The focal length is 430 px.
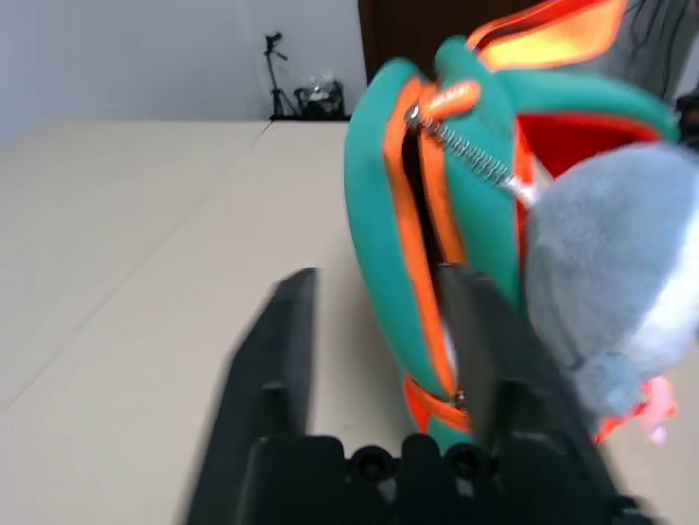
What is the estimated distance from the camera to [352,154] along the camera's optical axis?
21.2 cm

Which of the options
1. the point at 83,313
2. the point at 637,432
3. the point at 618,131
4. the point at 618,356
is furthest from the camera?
the point at 83,313

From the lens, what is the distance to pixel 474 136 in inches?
7.23

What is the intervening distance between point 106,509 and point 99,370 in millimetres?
136

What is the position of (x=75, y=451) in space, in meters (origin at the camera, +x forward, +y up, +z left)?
(0.340, -0.148, 0.223)

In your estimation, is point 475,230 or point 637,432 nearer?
point 475,230

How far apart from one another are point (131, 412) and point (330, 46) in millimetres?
2278

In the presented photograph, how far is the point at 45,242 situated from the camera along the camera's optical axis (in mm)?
564

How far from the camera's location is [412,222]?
0.203 metres

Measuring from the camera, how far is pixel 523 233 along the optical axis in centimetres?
17.9

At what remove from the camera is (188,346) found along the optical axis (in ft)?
1.348

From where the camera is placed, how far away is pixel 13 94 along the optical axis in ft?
4.153

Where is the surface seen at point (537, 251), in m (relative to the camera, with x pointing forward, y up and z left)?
(0.168, 0.006, -0.072)

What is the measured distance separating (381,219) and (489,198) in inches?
1.97

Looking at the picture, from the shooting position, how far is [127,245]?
0.543 meters

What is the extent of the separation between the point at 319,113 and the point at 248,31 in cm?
56.1

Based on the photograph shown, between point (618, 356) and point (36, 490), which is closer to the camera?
point (618, 356)

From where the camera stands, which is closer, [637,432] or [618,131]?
[618,131]

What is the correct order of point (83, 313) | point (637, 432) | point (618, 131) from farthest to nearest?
point (83, 313), point (637, 432), point (618, 131)

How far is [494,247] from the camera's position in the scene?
0.183 m

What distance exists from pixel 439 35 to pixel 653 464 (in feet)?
7.027

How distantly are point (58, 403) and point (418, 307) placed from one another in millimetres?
353

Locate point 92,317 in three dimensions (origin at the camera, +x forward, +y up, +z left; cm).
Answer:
(45.1, -5.5, 27.8)
